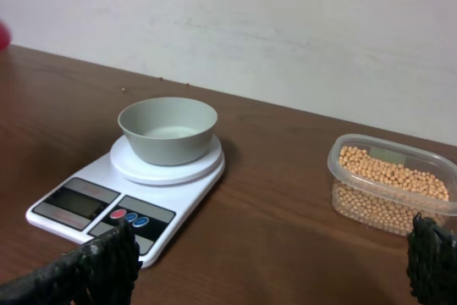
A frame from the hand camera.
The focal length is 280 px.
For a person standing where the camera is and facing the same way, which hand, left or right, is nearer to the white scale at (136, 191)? Left
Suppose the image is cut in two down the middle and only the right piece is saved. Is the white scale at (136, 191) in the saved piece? No
